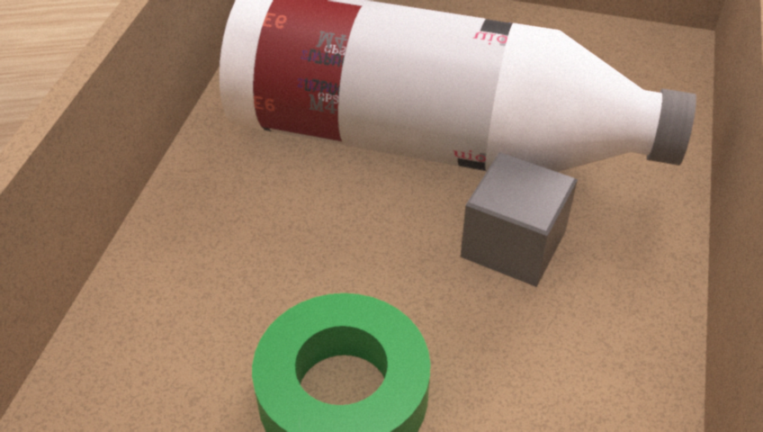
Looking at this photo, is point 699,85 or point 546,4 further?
point 546,4

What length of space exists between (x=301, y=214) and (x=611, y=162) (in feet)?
0.461

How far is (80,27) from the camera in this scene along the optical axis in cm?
47.5

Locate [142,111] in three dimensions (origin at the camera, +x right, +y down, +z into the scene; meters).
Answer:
(-0.100, -0.044, 0.376)

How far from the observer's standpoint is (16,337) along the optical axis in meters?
0.315

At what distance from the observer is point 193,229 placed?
1.231 ft

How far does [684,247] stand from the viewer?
1.209 feet

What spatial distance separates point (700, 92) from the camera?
1.426 ft

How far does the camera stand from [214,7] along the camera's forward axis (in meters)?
0.428

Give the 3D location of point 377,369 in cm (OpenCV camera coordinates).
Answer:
(-0.1, 5.6, 32.9)

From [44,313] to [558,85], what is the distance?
0.698ft

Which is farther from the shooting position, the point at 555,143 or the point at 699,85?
the point at 699,85

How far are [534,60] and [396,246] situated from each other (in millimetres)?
93

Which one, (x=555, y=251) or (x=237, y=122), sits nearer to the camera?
(x=555, y=251)

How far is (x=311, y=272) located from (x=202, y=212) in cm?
5.8

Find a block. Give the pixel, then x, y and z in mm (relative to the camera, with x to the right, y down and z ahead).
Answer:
(516,218), at (51, 1, 335)

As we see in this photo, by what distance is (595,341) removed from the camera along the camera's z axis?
337mm

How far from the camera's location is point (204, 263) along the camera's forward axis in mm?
363
